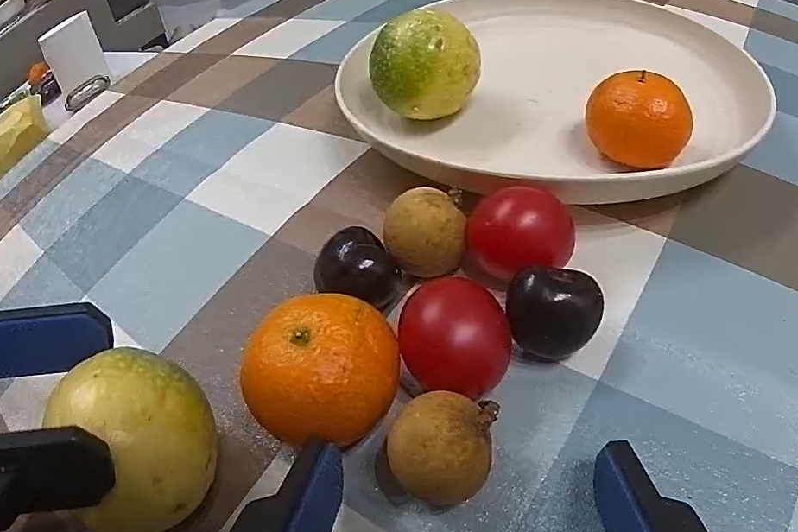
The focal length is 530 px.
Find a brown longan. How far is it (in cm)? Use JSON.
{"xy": [440, 448], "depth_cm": 11.7}
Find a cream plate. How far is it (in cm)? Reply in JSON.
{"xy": [726, 72], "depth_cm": 22.9}
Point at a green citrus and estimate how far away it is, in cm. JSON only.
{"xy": [424, 63], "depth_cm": 20.0}
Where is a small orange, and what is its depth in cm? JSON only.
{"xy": [639, 119], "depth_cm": 18.0}
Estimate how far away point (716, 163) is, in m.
0.163
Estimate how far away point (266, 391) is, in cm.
12.4
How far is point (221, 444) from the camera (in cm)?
14.9
